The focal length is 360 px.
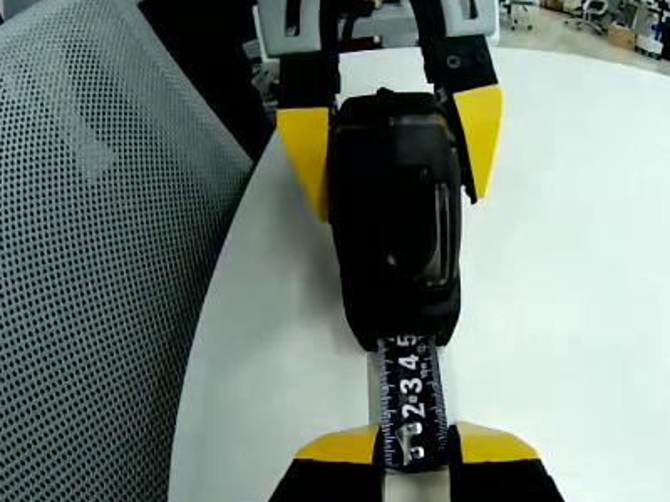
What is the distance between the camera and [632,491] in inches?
2.97

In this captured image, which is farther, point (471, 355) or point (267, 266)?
point (267, 266)

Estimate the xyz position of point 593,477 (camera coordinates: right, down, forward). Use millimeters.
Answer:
(92, 87, 86)

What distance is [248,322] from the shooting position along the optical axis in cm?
16.9

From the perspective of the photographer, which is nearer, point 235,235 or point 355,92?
point 235,235

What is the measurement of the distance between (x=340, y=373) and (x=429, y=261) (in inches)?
2.57

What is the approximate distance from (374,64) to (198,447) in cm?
41.8

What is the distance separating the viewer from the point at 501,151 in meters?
0.23

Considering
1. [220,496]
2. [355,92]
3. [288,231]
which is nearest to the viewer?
[220,496]

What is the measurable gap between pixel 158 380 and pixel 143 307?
4.0 centimetres

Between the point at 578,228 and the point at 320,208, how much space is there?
0.14 metres

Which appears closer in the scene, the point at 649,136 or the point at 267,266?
the point at 267,266

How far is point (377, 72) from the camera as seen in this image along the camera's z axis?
0.37m

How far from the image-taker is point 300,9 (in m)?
0.12

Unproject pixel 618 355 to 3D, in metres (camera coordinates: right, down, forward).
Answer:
(0.123, 0.047, 0.115)

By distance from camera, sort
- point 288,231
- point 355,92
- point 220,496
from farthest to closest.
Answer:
point 355,92, point 288,231, point 220,496

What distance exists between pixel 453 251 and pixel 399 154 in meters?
0.04

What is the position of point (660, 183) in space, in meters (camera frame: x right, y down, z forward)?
(0.240, -0.055, 0.180)

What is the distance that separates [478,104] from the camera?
0.12 m

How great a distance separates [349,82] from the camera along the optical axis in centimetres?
35.8

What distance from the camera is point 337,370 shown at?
0.471ft

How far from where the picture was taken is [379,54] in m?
0.42

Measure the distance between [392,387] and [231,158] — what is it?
0.21 metres
